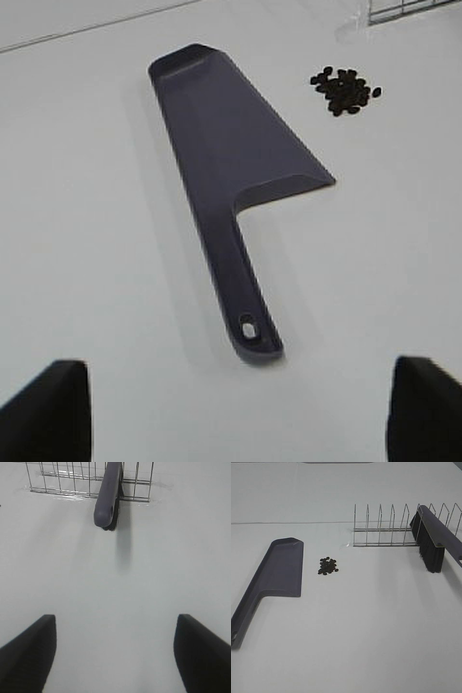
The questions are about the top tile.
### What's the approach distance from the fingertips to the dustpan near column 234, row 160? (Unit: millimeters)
422

